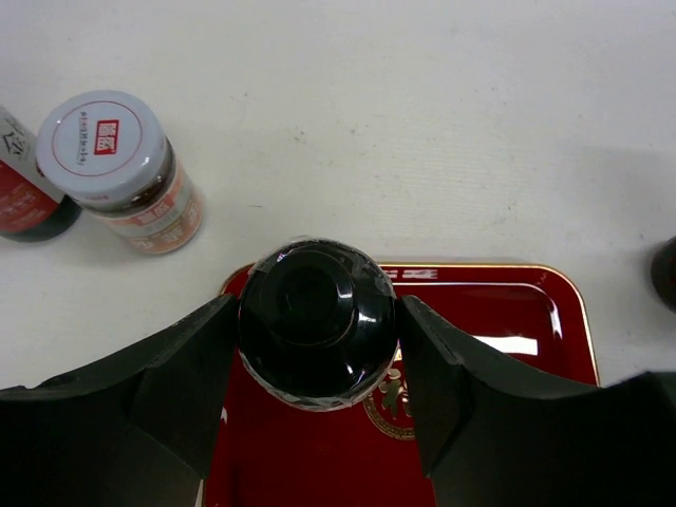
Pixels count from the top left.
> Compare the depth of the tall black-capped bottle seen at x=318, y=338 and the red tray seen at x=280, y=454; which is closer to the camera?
tall black-capped bottle
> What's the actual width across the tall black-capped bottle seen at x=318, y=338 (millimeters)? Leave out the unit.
54
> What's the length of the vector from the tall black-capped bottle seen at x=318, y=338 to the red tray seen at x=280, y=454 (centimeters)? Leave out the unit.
15.5
